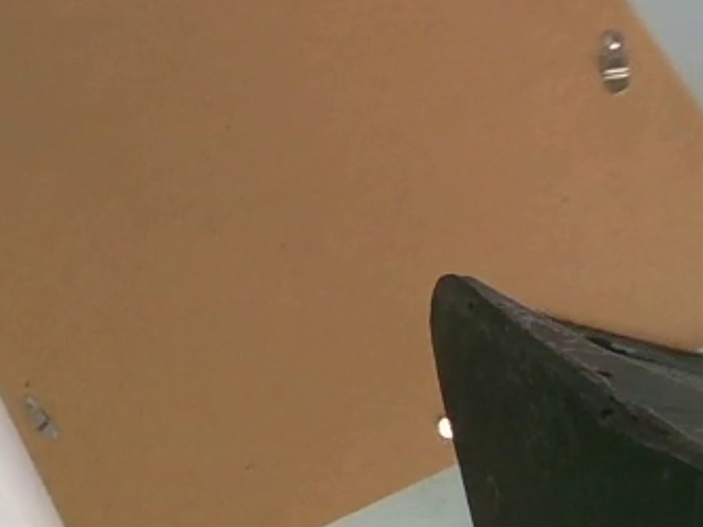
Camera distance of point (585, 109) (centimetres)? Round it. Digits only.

35

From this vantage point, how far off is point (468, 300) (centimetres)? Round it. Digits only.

14

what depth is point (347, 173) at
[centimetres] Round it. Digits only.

37

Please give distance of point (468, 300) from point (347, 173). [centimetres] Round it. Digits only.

23

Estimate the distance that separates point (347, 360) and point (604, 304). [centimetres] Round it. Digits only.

10

